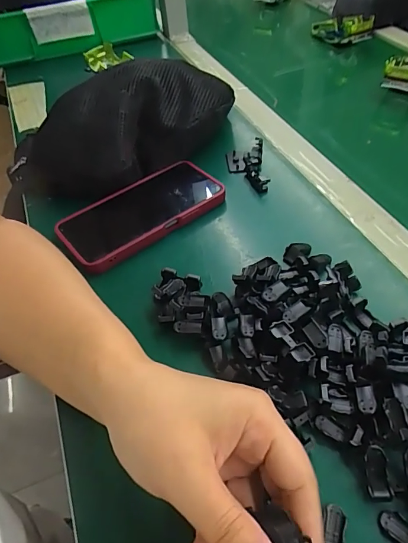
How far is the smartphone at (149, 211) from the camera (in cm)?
41.2
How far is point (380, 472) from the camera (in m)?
0.23
